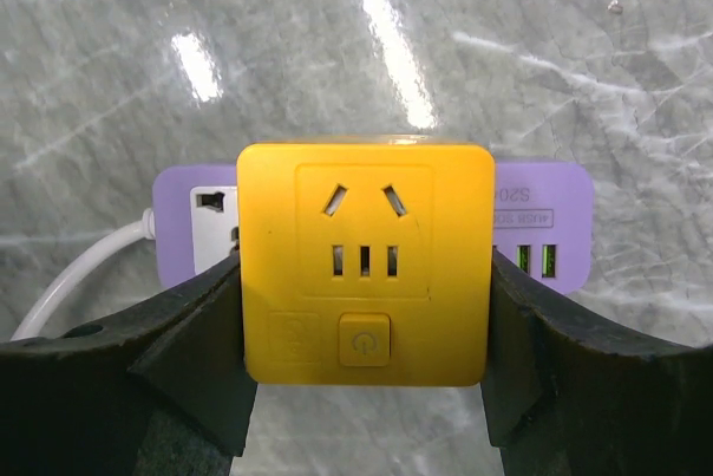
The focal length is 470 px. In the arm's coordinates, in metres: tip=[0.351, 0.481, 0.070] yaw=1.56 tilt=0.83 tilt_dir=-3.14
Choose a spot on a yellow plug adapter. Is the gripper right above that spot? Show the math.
Yellow plug adapter: pixel (366, 240)
Going straight down, the gripper lands at: (369, 247)
Gap right in the picture ≈ 0.002 m
Gap up in the picture ≈ 0.009 m
Picture right, in the arm's axes = (cos(yaw), sin(yaw)) = (cos(1.56), sin(1.56)) = (0.011, 1.000)
Picture up, in the arm's axes = (-sin(yaw), cos(yaw)) = (-1.000, 0.011)
Move = gap right × picture right + gap up × picture up = 0.002 × (0.011, 1.000) + 0.009 × (-1.000, 0.011) = (-0.009, 0.002) m
Goal = tip + move = (0.351, 0.481) + (-0.009, 0.002) = (0.342, 0.483) m
Distance to move = √((-0.009)² + 0.002²) = 0.009 m
Lined up (within 0.02 m)? 0.009 < 0.02, so yes
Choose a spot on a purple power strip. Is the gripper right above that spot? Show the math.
Purple power strip: pixel (544, 197)
Going straight down, the gripper lands at: (369, 247)
Gap right in the picture ≈ 0.061 m
Gap up in the picture ≈ 0.015 m
Picture right, in the arm's axes = (cos(yaw), sin(yaw)) = (cos(1.56), sin(1.56)) = (0.011, 1.000)
Picture up, in the arm's axes = (-sin(yaw), cos(yaw)) = (-1.000, 0.011)
Move = gap right × picture right + gap up × picture up = 0.061 × (0.011, 1.000) + 0.015 × (-1.000, 0.011) = (-0.014, 0.061) m
Goal = tip + move = (0.351, 0.481) + (-0.014, 0.061) = (0.337, 0.542) m
Distance to move = √((-0.014)² + 0.061²) = 0.063 m
Lined up (within 0.02 m)? 0.063 ≥ 0.02, so no
